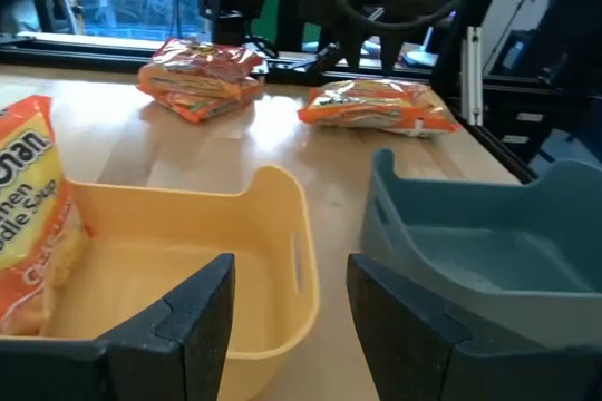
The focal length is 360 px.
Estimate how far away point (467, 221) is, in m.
0.33
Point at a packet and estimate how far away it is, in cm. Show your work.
Location: (388, 105)
Edges: (310, 96), (450, 114)
Apparent size = √((450 − 310)² + (114 − 96)²) = 141 px
True size ≈ 18.3 cm
Depth = focal length × true size / apparent size = 360 × 18.3 / 141 = 46.7 cm
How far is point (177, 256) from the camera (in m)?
0.27
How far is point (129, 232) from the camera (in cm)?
27.6
